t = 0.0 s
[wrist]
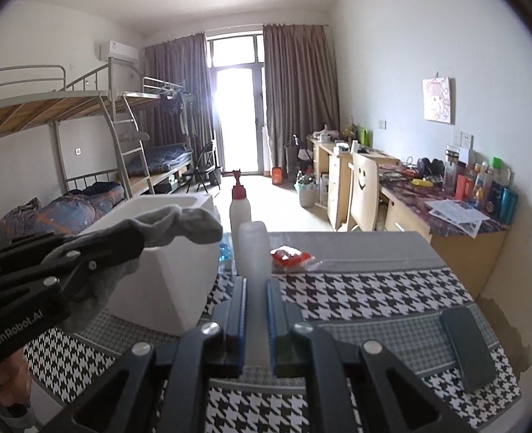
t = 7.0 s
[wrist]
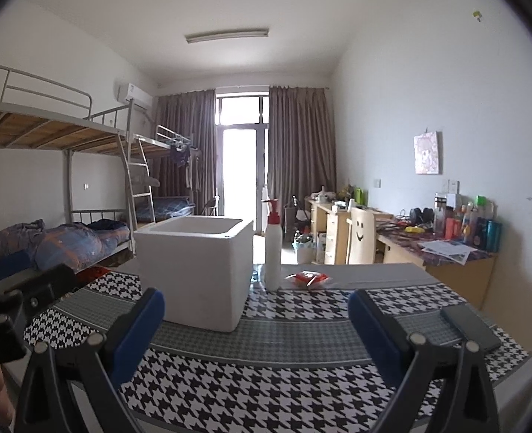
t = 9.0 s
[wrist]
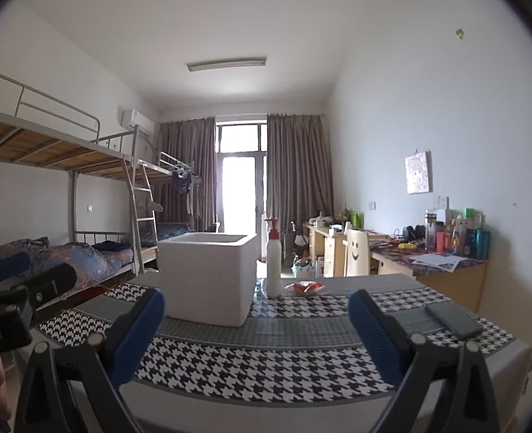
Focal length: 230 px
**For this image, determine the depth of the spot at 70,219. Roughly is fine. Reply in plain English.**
From where the picture was taken, the spot at 70,219 is about 78 in away.

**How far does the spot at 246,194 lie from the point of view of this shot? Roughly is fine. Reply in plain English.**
Measured from the camera, the spot at 246,194 is 167 in away.

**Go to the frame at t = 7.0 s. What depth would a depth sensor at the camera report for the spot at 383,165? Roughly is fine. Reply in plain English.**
Looking through the camera, the spot at 383,165 is about 82 in away.

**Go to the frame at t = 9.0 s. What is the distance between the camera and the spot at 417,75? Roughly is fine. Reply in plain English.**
Seen from the camera, the spot at 417,75 lies at a depth of 47 in.

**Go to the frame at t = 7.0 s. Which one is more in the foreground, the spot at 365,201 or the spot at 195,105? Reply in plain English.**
Of the spot at 195,105 and the spot at 365,201, the one nearer the lens is the spot at 365,201.

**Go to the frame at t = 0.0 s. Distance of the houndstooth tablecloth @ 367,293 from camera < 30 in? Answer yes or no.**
yes

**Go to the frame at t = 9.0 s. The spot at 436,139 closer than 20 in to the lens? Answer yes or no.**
no

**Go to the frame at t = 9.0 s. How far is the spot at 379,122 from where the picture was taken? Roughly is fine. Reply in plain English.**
The distance between the lens and the spot at 379,122 is 79 in.

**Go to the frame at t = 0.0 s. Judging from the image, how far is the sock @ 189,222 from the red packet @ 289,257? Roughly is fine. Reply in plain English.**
Going straight from the sock @ 189,222 to the red packet @ 289,257 covers 13 in.

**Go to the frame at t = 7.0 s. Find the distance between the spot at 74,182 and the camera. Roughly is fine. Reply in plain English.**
From the lens, the spot at 74,182 is about 80 in away.

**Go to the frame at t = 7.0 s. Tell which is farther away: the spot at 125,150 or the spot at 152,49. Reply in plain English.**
In terms of distance to the camera, between the spot at 125,150 and the spot at 152,49 the larger belongs to the spot at 152,49.

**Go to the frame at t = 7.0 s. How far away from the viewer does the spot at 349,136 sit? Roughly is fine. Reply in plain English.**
The camera sees the spot at 349,136 at a depth of 119 in.

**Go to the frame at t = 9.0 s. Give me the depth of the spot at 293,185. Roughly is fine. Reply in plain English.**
The estimated depth of the spot at 293,185 from the camera is 160 in.

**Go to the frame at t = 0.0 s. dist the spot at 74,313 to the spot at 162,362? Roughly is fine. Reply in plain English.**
The straight-line distance between the spot at 74,313 and the spot at 162,362 is 4 in.

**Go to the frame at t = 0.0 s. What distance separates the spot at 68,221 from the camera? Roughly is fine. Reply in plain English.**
The picture puts the spot at 68,221 at a depth of 40 in.

